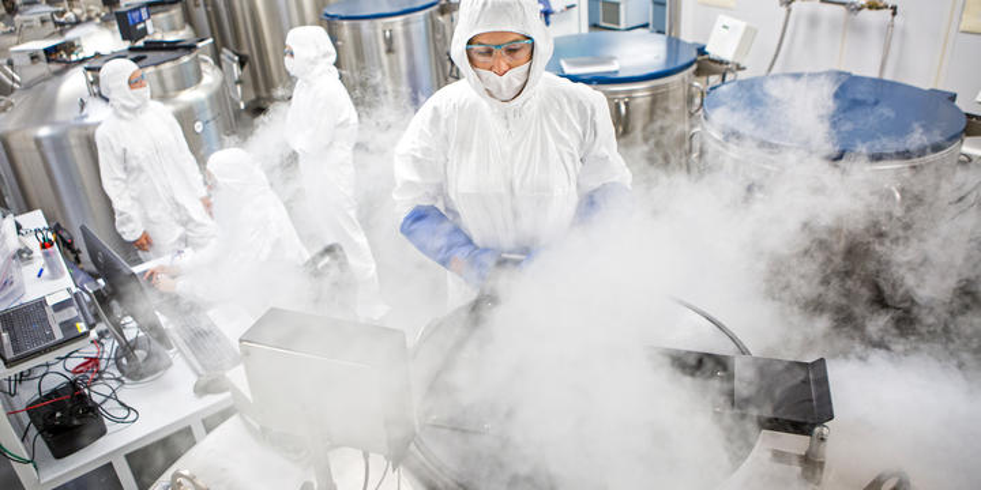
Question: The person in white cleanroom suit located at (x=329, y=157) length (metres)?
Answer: 1.55

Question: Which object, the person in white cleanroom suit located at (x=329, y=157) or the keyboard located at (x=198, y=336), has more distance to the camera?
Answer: person in white cleanroom suit

